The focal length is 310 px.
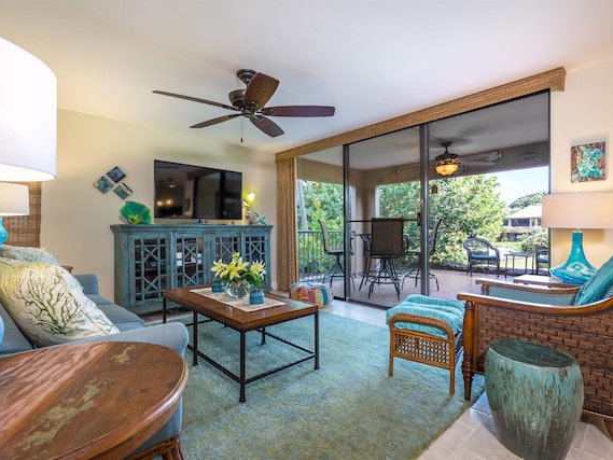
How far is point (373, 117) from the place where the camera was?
3.58 m

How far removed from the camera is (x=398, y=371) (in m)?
2.15

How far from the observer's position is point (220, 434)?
1.51 m

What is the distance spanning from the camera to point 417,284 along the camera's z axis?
435 cm

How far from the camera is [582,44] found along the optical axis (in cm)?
217

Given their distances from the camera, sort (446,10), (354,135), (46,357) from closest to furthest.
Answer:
1. (46,357)
2. (446,10)
3. (354,135)

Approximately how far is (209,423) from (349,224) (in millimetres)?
3178

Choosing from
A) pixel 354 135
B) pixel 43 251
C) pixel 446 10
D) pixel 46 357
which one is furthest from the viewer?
pixel 354 135

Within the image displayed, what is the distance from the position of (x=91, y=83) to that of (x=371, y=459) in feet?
11.3

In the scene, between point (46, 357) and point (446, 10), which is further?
point (446, 10)

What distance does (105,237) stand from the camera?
356 cm

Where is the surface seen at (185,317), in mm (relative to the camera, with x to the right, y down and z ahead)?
(-1371, 993, 3482)

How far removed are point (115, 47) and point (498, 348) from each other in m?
3.04

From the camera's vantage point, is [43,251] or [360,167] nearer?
[43,251]

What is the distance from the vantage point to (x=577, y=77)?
250 centimetres

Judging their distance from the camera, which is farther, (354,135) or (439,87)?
(354,135)

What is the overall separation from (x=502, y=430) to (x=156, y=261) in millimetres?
3450

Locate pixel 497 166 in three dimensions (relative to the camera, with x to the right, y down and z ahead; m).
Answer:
(2.34, -0.78, 3.73)

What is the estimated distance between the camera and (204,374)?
7.00ft

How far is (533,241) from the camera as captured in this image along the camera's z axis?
3845 millimetres

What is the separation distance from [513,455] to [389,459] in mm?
570

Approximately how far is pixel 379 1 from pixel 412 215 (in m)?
2.43

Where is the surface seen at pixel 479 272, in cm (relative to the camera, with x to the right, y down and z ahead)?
(301, 73, 529)
